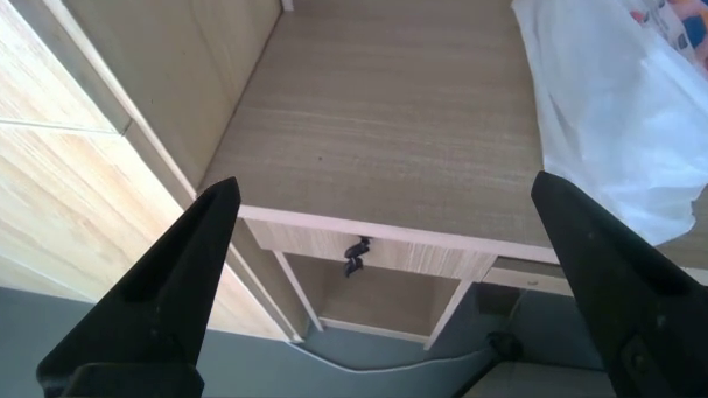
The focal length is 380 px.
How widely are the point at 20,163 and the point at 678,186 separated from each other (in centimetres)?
54.4

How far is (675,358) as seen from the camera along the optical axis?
2.88 inches

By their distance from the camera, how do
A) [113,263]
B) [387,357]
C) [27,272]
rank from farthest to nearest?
[387,357], [27,272], [113,263]

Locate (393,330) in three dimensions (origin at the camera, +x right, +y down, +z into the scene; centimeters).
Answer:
(9.1, 30.6, 87.9)

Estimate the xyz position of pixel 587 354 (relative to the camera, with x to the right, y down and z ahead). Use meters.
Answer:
(0.583, 0.388, 0.950)

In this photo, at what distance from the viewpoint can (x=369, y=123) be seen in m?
0.428

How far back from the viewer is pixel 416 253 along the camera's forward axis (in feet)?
1.439

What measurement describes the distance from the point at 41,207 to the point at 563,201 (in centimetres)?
52.3

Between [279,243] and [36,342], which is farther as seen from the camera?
[36,342]

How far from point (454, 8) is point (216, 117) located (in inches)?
14.62

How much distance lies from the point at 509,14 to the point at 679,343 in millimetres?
563

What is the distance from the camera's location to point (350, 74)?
0.473 m

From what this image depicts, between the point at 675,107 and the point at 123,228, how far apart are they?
0.536m

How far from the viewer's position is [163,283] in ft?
0.284

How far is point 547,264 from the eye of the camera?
435 mm

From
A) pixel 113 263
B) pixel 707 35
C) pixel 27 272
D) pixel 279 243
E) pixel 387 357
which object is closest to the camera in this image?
pixel 707 35

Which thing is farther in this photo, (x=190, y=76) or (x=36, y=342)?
(x=36, y=342)

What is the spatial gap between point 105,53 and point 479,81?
0.384m

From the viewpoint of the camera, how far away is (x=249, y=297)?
61.4 centimetres

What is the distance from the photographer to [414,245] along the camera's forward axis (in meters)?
0.421

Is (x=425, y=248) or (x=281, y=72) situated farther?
(x=281, y=72)

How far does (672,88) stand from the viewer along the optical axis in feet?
0.884

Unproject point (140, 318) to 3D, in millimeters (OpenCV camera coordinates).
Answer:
(-44, 24, 76)
